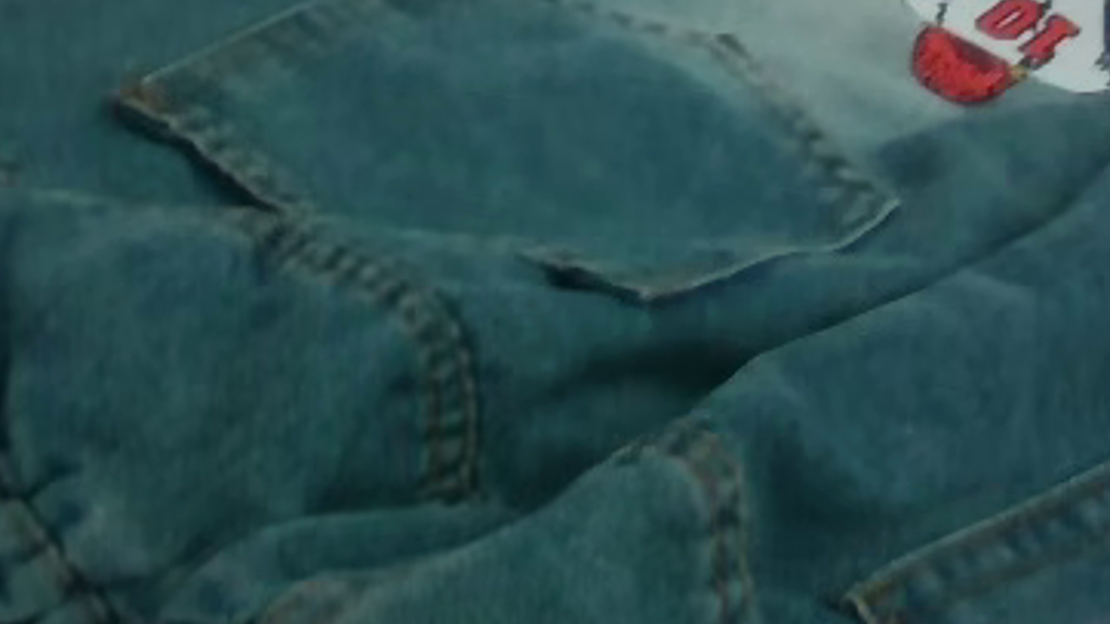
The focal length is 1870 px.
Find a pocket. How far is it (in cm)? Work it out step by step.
Pixel: (462, 102)
Edges: (213, 47), (887, 215)
Size in pixels = sqrt((887 - 213)**2 + (215 - 47)**2) = 695 px
True size ~ 13.8 cm
Distance = focal length * true size / size in pixels = 1870 * 13.8 / 695 = 37.1 cm
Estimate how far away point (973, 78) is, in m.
0.43
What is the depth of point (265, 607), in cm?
26.0
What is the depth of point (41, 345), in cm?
29.7
